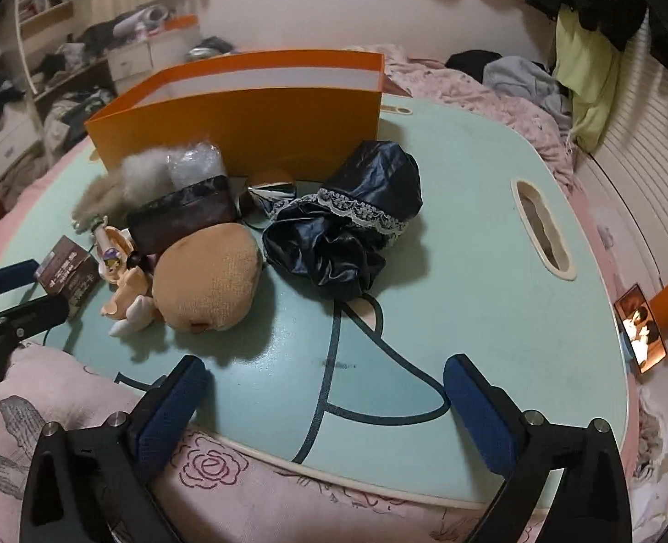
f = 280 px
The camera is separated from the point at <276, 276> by 0.138 m.
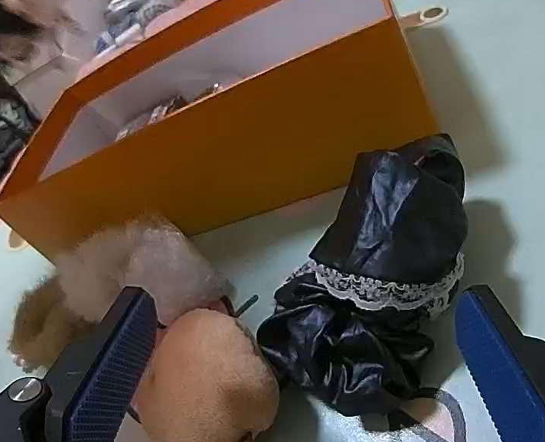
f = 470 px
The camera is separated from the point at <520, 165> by 0.165 m.
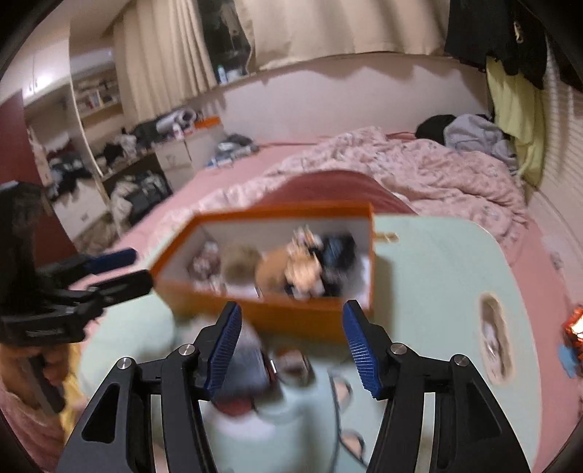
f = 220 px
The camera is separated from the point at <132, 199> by 1.435 m.
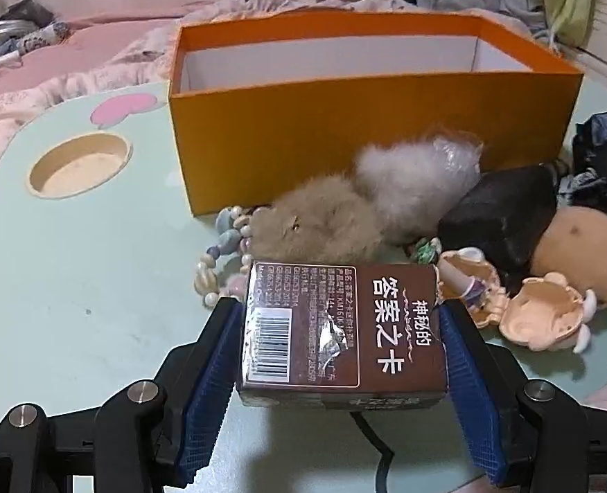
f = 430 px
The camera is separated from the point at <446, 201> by 0.179 m.
